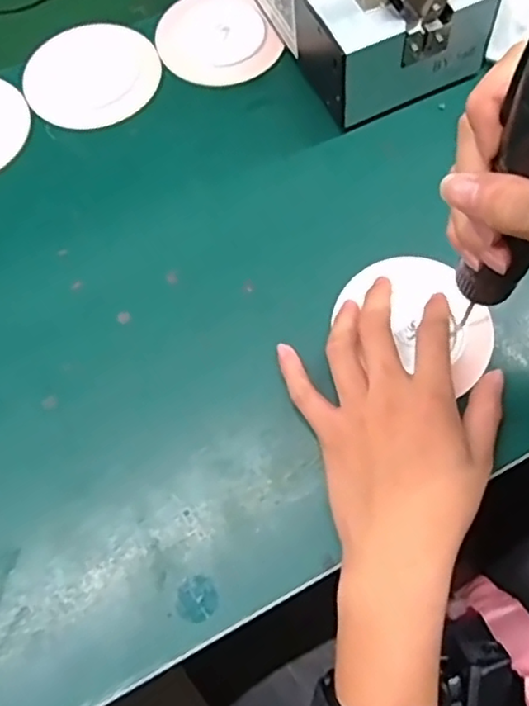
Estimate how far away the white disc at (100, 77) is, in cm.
50.1
